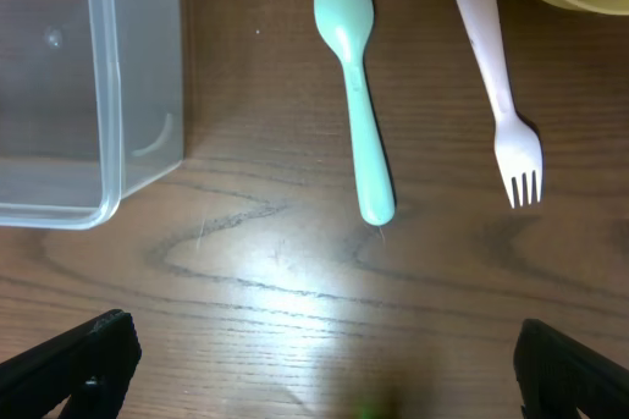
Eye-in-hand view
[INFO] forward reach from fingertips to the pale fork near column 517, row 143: 6 inches
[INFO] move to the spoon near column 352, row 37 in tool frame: Right: 1 inch; up: 2 inches; forward: 7 inches
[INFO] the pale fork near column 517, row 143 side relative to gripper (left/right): Right
